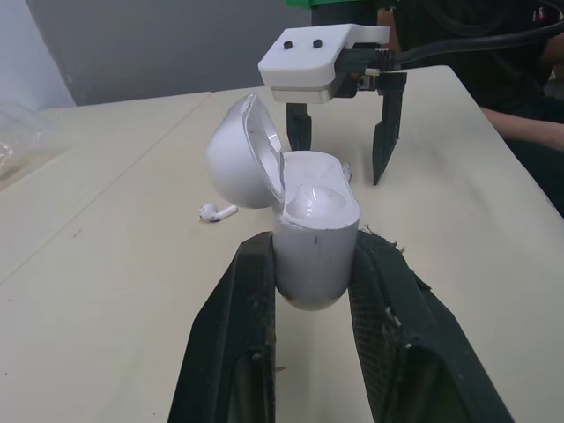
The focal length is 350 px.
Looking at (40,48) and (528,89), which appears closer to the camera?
(40,48)

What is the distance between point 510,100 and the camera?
0.901m

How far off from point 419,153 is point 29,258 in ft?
1.129

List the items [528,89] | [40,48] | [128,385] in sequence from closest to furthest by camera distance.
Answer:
[128,385] < [40,48] < [528,89]

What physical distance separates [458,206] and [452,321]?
211 mm

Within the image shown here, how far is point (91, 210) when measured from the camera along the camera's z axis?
326 mm

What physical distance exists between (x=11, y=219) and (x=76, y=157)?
137 millimetres

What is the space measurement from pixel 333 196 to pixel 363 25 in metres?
0.202

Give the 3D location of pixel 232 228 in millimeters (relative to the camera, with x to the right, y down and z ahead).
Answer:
(-39, 13, 264)

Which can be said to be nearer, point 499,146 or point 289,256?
point 289,256

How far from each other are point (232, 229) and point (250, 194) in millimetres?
187

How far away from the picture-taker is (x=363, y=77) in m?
0.239

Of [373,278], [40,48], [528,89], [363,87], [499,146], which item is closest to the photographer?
[373,278]

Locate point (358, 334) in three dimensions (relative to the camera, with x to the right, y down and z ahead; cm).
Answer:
(1.7, 2.8, 7.9)

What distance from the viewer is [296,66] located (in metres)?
0.196

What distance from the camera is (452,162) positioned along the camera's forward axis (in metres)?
0.298

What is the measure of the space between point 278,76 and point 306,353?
15.4 centimetres

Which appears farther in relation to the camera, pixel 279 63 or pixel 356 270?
pixel 279 63

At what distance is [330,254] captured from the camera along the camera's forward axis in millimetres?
78

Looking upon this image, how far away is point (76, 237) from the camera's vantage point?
0.291 meters

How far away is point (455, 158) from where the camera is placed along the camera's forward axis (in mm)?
303

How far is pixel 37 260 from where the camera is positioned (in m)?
0.272

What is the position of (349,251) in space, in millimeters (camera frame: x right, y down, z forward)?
(15, 9, 81)
